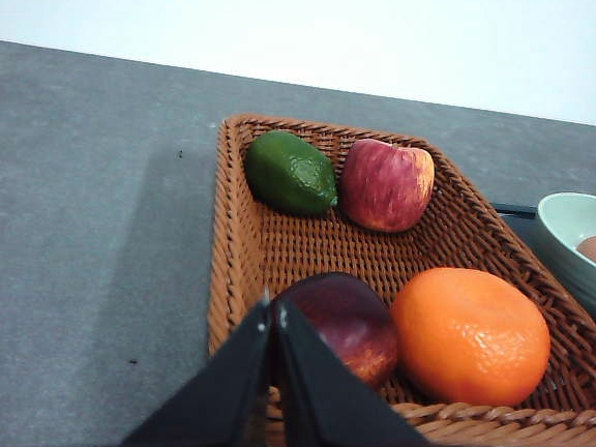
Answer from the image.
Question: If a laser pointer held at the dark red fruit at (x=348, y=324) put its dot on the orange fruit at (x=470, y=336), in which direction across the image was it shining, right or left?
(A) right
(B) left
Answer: (A) right

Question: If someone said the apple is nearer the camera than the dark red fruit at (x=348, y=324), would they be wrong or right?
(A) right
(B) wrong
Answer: (B) wrong

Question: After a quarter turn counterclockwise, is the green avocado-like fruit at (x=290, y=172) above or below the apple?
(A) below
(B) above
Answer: (A) below

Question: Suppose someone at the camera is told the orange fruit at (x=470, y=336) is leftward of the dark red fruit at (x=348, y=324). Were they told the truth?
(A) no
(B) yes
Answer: (A) no

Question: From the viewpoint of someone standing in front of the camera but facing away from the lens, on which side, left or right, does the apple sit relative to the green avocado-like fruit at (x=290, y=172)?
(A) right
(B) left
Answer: (A) right

